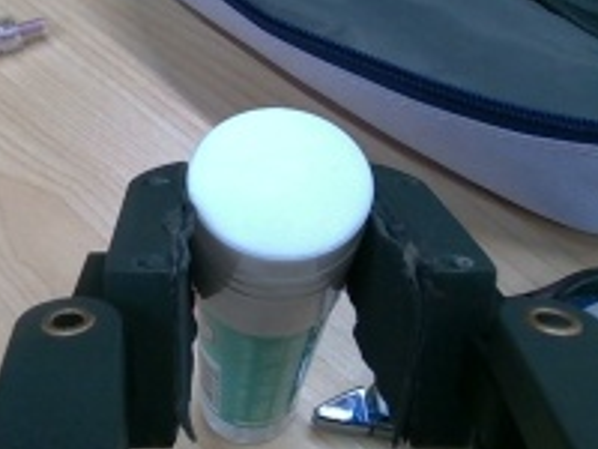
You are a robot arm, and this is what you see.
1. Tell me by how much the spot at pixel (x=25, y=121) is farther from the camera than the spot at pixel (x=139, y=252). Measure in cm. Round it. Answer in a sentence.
The spot at pixel (x=25, y=121) is 13 centimetres farther back.
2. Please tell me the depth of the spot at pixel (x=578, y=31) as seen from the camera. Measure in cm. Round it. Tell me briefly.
Close to 23 centimetres.
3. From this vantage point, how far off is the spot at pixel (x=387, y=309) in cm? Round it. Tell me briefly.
Roughly 9 centimetres.
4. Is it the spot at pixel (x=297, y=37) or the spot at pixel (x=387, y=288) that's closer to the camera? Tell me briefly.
The spot at pixel (x=387, y=288), it seems.
